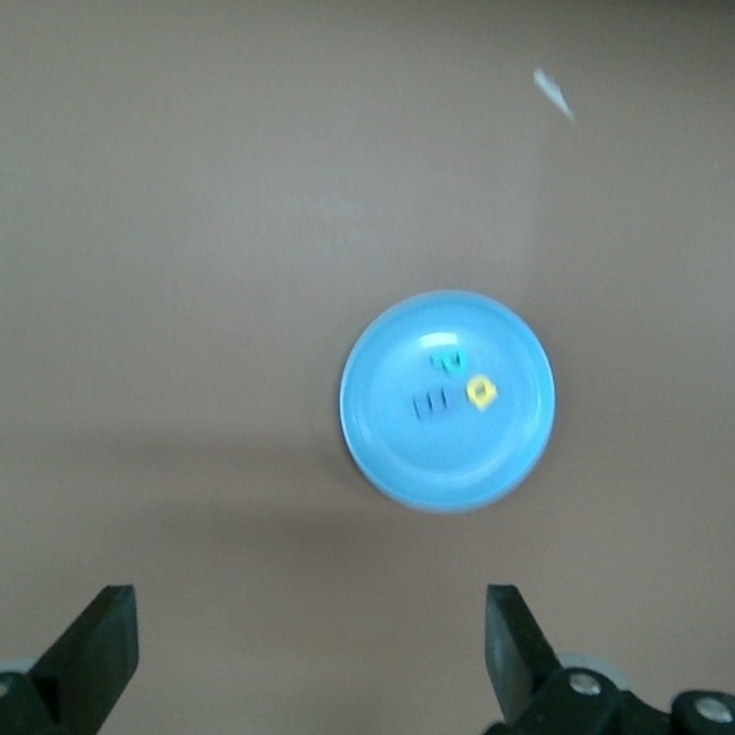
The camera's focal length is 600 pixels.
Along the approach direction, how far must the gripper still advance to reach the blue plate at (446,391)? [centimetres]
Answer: ~39.2 cm.
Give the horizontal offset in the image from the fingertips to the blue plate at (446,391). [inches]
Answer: Right: 3.9 in.
